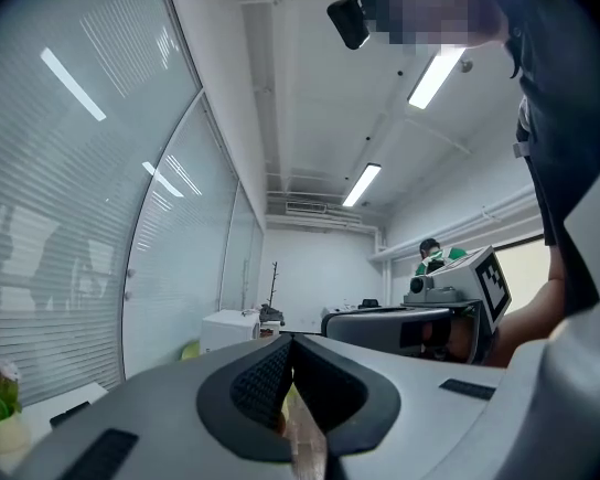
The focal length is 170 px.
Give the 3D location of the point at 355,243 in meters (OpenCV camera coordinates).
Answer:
(1.355, 0.072, 3.968)

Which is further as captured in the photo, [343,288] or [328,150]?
[343,288]

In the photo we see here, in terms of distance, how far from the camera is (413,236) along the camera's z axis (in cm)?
285.2

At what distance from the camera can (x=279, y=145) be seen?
2.431 meters

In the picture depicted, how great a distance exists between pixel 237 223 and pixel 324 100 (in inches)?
74.54

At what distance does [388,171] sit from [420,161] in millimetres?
568

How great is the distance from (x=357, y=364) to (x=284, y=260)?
11.874 ft

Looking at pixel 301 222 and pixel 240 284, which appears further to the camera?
pixel 301 222

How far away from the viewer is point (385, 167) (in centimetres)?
262.3

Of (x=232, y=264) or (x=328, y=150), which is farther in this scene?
(x=328, y=150)

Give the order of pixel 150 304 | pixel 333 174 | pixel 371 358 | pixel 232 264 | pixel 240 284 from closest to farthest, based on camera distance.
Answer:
pixel 371 358, pixel 150 304, pixel 232 264, pixel 240 284, pixel 333 174

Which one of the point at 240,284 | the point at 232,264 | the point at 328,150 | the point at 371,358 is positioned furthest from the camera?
the point at 328,150

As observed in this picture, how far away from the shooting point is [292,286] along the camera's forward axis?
351.1 cm

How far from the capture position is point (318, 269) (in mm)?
3677

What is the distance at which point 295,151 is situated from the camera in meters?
2.686

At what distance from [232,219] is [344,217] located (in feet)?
8.981

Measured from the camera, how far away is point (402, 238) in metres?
3.164

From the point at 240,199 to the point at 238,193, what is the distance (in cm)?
11.1

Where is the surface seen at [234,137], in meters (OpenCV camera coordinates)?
(-0.631, -1.022, 1.447)

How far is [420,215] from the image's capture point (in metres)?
2.724

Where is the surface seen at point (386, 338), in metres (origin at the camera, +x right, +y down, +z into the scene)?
(0.066, 0.072, 0.106)

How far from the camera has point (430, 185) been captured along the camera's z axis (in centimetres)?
255.6

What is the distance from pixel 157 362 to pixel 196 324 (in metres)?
0.439
